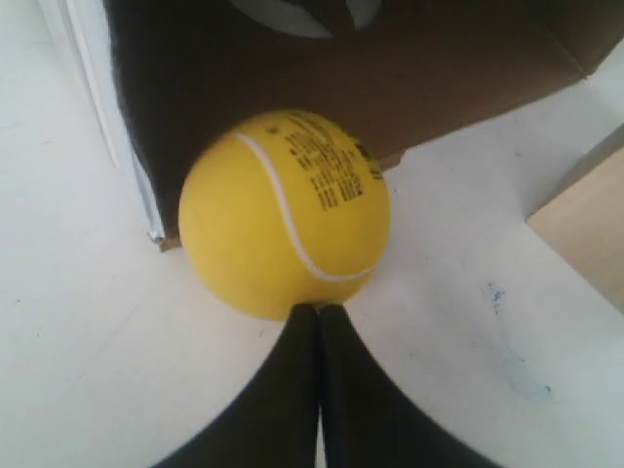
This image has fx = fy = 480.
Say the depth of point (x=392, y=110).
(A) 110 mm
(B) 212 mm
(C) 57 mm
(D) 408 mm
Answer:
B
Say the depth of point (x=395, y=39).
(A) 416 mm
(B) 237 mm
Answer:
B
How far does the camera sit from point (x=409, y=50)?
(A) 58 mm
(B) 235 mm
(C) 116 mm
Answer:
B
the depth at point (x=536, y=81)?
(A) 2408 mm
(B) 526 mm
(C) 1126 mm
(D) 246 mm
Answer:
D
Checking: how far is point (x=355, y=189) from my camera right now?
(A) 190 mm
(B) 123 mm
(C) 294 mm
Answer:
B
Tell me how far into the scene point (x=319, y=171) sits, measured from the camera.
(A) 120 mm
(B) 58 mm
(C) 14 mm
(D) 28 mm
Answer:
A
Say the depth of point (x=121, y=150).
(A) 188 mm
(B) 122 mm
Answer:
B
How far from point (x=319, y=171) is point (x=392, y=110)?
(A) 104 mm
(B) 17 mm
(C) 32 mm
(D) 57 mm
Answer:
A
